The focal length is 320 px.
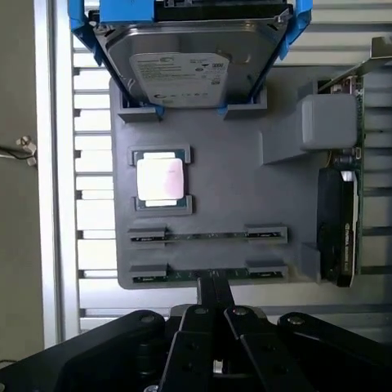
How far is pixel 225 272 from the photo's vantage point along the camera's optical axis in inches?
11.87

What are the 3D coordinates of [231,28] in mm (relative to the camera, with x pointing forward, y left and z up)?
(164, -18, 85)

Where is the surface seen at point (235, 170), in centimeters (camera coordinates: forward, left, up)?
(31.0, -3.7, 2.5)

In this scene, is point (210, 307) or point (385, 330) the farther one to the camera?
point (385, 330)

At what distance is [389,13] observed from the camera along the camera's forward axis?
12.56 inches

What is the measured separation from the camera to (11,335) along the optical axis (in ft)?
3.787

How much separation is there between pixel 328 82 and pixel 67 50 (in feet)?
0.800

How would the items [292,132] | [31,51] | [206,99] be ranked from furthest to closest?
[31,51]
[206,99]
[292,132]

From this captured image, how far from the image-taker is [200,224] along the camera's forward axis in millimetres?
312

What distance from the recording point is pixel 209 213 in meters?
0.311

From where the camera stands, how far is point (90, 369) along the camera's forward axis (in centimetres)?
8.3

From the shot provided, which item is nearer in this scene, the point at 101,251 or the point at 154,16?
the point at 154,16

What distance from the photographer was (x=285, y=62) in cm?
31.6

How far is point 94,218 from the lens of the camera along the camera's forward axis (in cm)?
31.6

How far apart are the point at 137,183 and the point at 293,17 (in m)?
0.186

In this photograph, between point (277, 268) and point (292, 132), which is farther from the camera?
point (277, 268)

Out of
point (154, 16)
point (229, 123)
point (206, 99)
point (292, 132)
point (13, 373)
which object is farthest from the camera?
point (229, 123)

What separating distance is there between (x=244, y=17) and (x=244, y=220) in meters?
0.190

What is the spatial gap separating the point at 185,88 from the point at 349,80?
119mm

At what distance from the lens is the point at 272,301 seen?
1.049 feet

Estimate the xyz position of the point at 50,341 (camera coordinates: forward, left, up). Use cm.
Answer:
(31.7, 14.7, -14.8)

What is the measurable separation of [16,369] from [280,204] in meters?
0.270

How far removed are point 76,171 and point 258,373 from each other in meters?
0.286
